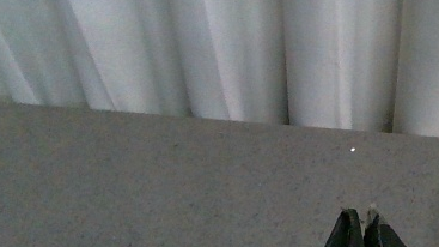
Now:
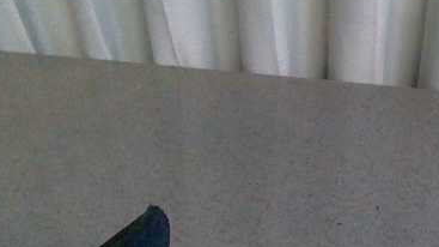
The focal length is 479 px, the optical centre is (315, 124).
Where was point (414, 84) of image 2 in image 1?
[387, 127]
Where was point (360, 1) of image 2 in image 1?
[318, 37]
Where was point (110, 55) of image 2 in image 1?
[38, 99]
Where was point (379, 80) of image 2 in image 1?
[346, 125]
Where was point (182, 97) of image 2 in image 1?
[112, 155]
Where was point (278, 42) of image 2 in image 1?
[226, 83]
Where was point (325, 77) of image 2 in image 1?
[285, 120]
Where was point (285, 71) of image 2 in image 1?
[237, 115]
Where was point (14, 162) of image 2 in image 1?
out of view
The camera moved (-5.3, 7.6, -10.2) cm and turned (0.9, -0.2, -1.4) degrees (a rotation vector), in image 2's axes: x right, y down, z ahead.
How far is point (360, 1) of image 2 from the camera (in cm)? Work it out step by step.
Same point in image 1: (318, 37)
Lens distortion: small
Corrected for the turn = (318, 37) rotated by (-0.9, 0.2, 1.4) degrees = (322, 45)
Shift in y = 45 − 1 = 44 px
Pixels from centre = 45 − 124 = -79 px
Depth = (focal length × move down − pixels from centre × move ahead) ÷ shift = (479 × 7.6 − (-79) × (-10.2)) ÷ 44 = (3640.4 − 805.8) ÷ 44 = 2834.6 ÷ 44 = 64.4 cm
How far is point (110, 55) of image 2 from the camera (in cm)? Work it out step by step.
Same point in image 1: (38, 99)
Lens distortion: small
Corrected for the turn = (38, 99) rotated by (-0.9, 0.2, 1.4) degrees = (41, 100)
Shift in x = 41 − 110 = -69 px
Pixels from centre = 41 − 315 = -274 px
Depth = (focal length × move right − pixels from centre × move ahead) ÷ shift = (479 × (-5.3) − (-274) × (-10.2)) ÷ (-69) = (-2538.7 − 2794.8) ÷ (-69) = -5333.5 ÷ (-69) = 77.3 cm
